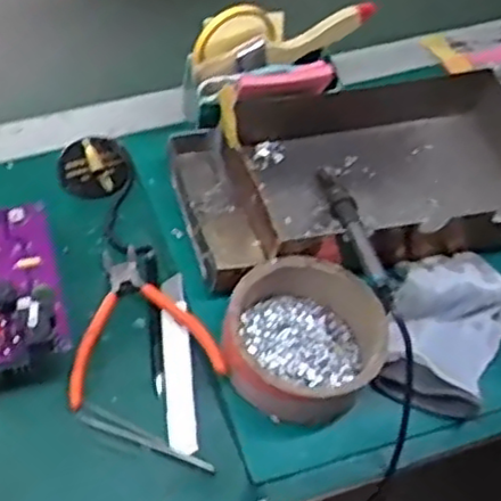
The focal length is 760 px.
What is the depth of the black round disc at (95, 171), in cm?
72.5
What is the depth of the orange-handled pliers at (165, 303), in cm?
63.5
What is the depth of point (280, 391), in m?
0.58
